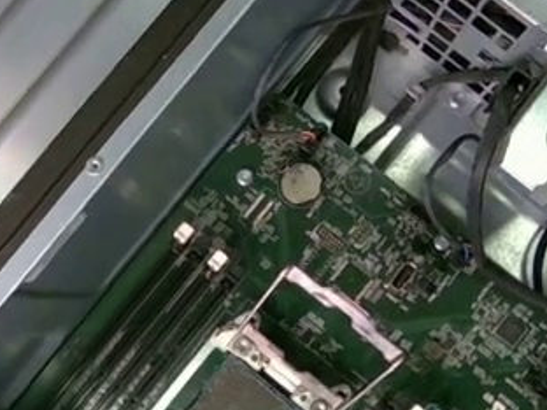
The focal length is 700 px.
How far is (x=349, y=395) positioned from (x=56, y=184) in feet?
0.633

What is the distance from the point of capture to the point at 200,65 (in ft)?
0.645

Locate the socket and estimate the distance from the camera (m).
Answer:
(216, 400), 0.325 m

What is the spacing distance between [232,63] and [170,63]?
0.061m

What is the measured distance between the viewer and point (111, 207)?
254 mm

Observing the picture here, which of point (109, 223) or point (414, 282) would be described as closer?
point (109, 223)

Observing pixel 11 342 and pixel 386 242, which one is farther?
pixel 386 242

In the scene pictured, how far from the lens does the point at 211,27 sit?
0.648ft

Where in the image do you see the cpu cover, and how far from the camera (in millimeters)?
(286, 372), 322 millimeters

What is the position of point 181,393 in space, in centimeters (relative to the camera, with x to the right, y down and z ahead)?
(-4.4, 9.0, 32.7)

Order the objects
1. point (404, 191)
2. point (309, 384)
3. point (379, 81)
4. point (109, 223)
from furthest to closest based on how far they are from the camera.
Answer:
point (379, 81)
point (404, 191)
point (309, 384)
point (109, 223)

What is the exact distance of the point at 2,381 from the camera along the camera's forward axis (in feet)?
0.995

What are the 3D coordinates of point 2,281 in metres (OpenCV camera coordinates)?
(-0.074, 0.021, 0.187)

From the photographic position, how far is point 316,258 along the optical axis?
0.338m

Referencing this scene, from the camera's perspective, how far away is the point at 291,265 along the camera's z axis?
33.6 cm

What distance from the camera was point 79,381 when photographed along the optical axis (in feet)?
1.077

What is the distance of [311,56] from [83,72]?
0.396ft

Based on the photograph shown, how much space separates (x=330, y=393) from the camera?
0.316 metres

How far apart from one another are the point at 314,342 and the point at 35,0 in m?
0.235
